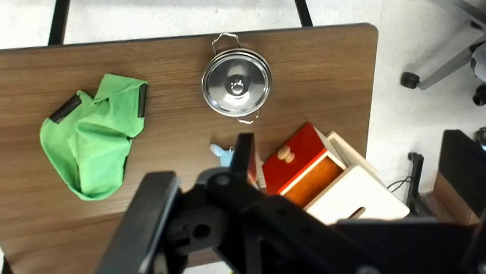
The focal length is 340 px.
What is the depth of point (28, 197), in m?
0.517
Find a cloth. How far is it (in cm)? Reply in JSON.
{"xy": [103, 139], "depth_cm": 44.5}
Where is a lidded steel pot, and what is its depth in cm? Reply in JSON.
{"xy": [237, 83], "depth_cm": 47.1}
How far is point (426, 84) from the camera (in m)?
1.289
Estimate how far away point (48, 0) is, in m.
0.983
